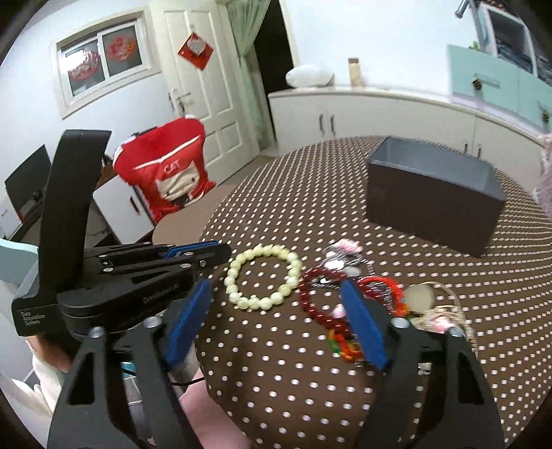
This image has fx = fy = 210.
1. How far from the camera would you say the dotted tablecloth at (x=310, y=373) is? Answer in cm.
Roughly 11.1 cm.
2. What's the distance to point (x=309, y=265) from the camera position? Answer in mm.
Roughly 182 mm.
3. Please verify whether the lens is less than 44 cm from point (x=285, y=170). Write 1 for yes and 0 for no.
1
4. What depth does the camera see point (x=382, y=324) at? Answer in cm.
Roughly 7.0 cm.
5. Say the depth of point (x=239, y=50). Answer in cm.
Roughly 164.2 cm.
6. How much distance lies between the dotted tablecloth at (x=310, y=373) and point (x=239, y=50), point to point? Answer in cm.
Roughly 248.4 cm.
